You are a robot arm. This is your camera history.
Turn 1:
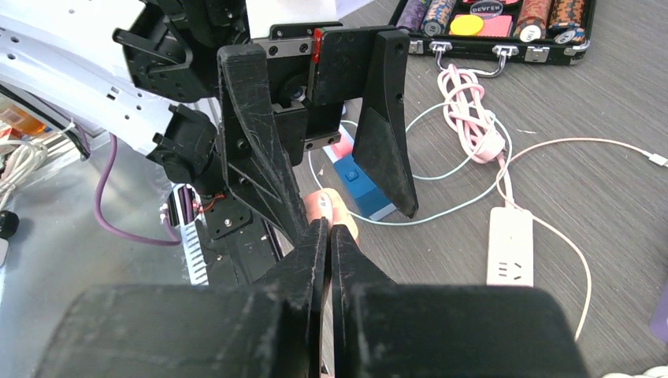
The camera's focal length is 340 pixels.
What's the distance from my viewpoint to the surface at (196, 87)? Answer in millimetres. 287 millimetres.
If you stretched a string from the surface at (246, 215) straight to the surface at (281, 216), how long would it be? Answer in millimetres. 320 millimetres.
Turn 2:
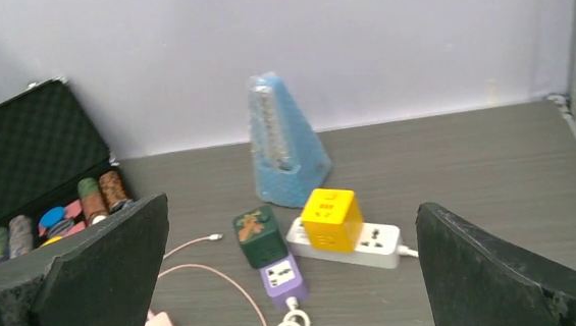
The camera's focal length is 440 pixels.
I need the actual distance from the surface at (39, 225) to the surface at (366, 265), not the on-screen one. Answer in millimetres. 671 millimetres.
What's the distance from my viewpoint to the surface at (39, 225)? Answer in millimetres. 888 millimetres.
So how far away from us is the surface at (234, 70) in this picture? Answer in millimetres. 856 millimetres.
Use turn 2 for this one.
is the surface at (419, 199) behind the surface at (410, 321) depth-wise Yes.
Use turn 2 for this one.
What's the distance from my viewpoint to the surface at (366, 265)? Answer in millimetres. 594 millimetres.
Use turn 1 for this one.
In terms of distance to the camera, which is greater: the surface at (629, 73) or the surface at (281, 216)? The surface at (629, 73).
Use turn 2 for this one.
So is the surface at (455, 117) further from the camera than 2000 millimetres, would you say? No.
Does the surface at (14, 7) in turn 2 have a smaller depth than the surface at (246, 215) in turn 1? No.
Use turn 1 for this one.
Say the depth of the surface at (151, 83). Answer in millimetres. 299 millimetres.
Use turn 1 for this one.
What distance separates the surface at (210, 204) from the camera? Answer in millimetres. 537 millimetres.
